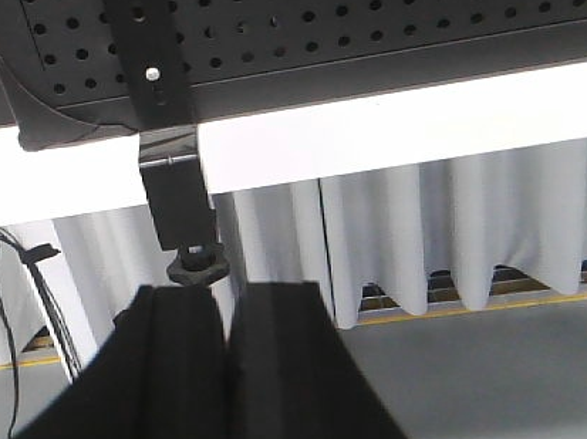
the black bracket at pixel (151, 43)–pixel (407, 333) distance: 1.147 m
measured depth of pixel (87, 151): 0.358 m
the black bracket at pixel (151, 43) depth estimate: 0.328 m
